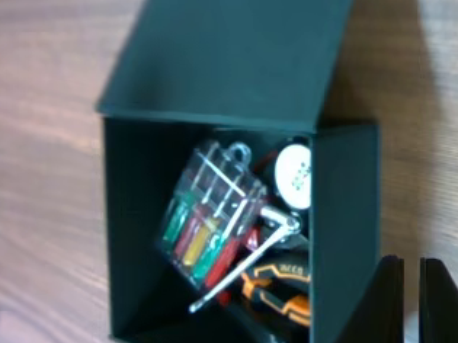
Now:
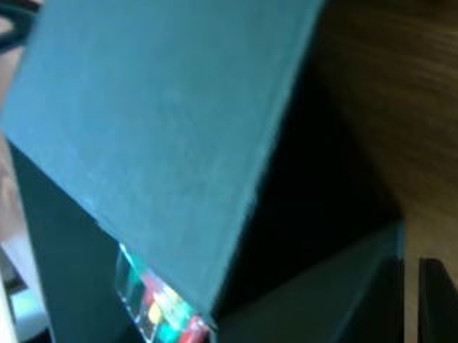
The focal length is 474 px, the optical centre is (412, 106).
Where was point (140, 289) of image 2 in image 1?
[182, 232]
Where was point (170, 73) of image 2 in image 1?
[262, 41]
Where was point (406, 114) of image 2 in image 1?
[378, 65]
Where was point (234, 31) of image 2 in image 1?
[303, 15]
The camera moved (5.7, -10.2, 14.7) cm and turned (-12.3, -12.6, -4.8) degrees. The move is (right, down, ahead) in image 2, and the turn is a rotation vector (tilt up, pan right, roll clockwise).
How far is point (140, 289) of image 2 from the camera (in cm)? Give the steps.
Match in image 1: (182, 232)
Lens distortion: small
With the camera's turn undone = (182, 232) rotated by (12.3, 12.6, 4.8) degrees = (300, 108)
Parallax in y = 108 - 289 = -181 px
Pixels from centre = 108 - 106 = 2 px
Depth = (focal length * move down - pixels from centre * move ahead) / parallax = (474 * (-10.2) - 2 * 14.7) / (-181) = (-4834.8 - 29.4) / (-181) = -4864.2 / (-181) = 26.9 cm
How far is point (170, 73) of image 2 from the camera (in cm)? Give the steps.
Match in image 1: (262, 41)
Lens distortion: small
With the camera's turn undone = (262, 41) rotated by (12.3, 12.6, 4.8) degrees = (376, -71)
Parallax in x = 376 - 170 = 206 px
Pixels from centre = 376 - 412 = -36 px
Depth = (focal length * move right - pixels from centre * move ahead) / parallax = (474 * 5.7 - (-36) * 14.7) / 206 = (2701.8 - (-529.2)) / 206 = 3231 / 206 = 15.7 cm
